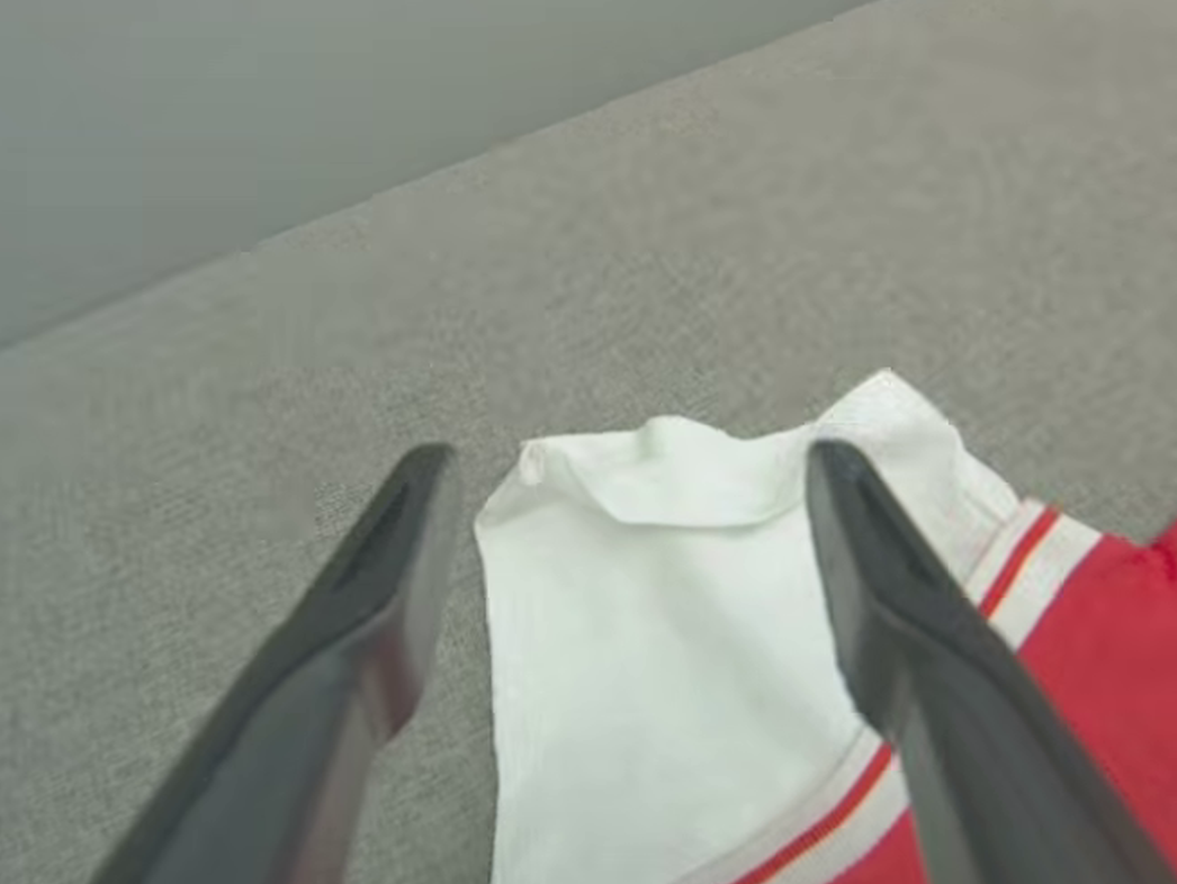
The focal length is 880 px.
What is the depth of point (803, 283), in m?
0.26
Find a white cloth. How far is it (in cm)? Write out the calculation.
Position in the image: (670, 706)
Edge pixels: (690, 419), (768, 824)
Apparent span = sqrt((768 - 690)^2 + (824 - 419)^2) = 412 px
Physical span: about 9.2 cm
Distance from the camera = focal length * physical span / apparent span = 880 * 9.2 / 412 = 19.7 cm
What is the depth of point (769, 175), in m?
0.29
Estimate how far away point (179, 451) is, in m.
0.24
